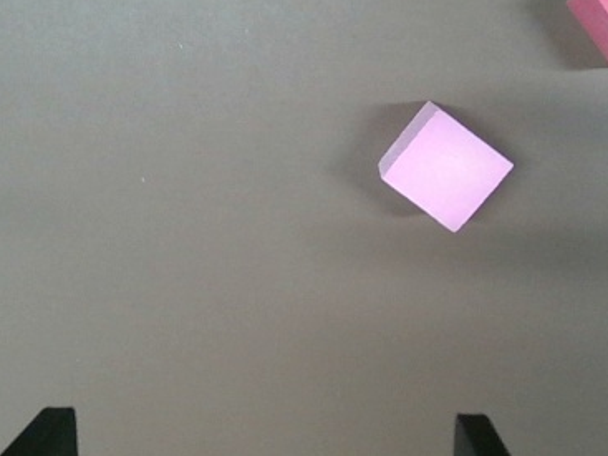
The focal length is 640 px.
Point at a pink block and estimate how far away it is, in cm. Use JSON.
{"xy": [439, 164], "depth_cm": 42.5}
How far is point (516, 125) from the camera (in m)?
0.473
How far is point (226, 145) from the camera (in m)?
0.496
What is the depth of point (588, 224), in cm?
48.6
